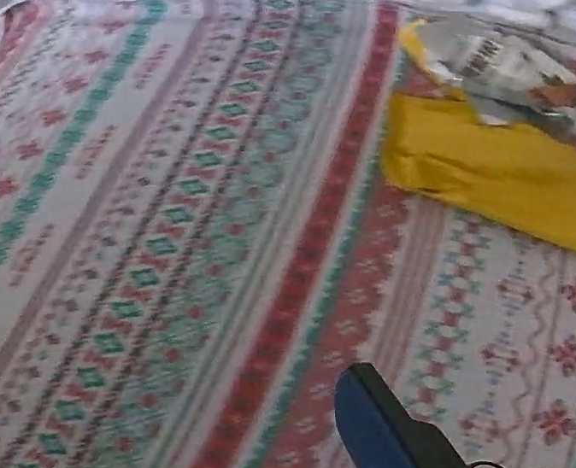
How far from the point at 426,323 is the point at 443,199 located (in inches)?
2.23

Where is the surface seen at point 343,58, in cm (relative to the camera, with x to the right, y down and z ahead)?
(3.5, -10.0, 29.3)

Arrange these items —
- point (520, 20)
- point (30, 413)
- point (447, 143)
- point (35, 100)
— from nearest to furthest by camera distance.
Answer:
1. point (30, 413)
2. point (447, 143)
3. point (520, 20)
4. point (35, 100)

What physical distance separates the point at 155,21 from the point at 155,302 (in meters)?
0.205

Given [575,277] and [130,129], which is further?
[130,129]

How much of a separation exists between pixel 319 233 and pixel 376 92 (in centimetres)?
9.2

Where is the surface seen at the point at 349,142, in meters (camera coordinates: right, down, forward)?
(0.032, -0.046, 0.263)

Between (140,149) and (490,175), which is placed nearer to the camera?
(490,175)

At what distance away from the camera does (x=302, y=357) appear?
21.1 centimetres

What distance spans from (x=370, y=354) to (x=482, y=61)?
6.11 inches

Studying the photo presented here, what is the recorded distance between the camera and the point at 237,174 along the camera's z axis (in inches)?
10.30

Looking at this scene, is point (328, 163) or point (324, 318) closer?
point (324, 318)

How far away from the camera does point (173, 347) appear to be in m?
0.219

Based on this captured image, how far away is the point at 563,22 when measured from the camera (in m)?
0.264

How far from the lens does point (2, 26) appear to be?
1.228 ft

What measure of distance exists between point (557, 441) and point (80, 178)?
10.54 inches

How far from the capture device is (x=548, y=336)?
7.92 inches

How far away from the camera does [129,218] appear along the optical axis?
0.255 m

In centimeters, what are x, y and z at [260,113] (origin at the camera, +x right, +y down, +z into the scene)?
(-1.4, -6.5, 28.1)

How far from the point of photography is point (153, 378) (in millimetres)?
212

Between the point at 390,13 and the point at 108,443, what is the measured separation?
0.910ft

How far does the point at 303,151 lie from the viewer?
0.264m

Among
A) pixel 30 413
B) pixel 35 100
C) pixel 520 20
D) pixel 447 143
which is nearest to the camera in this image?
pixel 30 413
